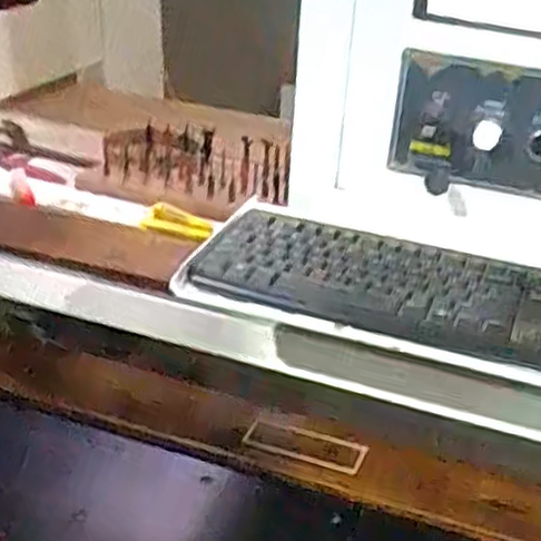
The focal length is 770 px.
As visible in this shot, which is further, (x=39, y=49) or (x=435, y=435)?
(x=39, y=49)

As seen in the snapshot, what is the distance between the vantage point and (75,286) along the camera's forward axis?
0.89 metres

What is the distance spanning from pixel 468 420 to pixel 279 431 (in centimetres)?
20.6

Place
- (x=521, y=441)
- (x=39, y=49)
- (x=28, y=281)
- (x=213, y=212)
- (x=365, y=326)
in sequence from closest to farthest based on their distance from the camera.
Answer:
(x=365, y=326) → (x=521, y=441) → (x=28, y=281) → (x=213, y=212) → (x=39, y=49)

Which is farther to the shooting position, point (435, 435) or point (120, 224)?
point (120, 224)

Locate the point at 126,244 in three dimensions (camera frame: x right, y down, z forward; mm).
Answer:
(-171, -28, 945)

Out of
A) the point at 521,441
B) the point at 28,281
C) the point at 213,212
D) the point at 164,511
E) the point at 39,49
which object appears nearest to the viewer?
the point at 521,441

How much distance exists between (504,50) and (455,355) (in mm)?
317

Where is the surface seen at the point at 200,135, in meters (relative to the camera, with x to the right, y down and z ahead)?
(-0.101, -0.197, 1.193)

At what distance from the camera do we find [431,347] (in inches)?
24.47

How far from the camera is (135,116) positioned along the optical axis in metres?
1.45

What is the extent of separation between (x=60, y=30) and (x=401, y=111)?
36.56 inches

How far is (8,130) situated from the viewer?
1258mm

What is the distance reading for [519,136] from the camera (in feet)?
2.55

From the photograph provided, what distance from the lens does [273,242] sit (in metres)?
0.75

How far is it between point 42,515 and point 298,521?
0.997 feet

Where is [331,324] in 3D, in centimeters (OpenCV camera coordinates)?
(5.2, 4.7, 65.1)

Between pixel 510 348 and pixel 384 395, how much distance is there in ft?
0.59

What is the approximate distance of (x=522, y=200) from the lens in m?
0.80

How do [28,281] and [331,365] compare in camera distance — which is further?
[28,281]

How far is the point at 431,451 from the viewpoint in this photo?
76.6 cm

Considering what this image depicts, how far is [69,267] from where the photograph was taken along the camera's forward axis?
35.55 inches

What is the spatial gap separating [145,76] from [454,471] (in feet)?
3.60
